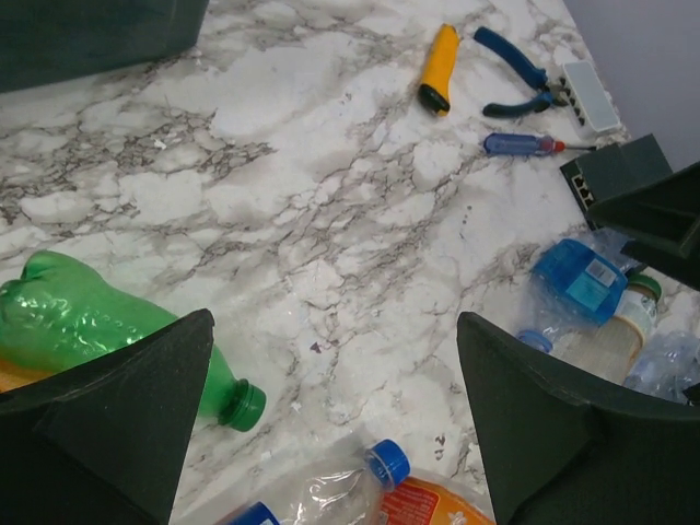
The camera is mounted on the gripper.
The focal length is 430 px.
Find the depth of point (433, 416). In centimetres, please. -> 36.6 centimetres or so.
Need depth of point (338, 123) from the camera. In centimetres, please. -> It's about 40.3 centimetres away.
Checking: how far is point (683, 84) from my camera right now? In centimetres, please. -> I'd estimate 59.9 centimetres.
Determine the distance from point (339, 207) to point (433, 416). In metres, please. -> Somewhere around 0.198 metres.
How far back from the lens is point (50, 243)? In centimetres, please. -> That's 27.7 centimetres.
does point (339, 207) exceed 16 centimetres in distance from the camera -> yes
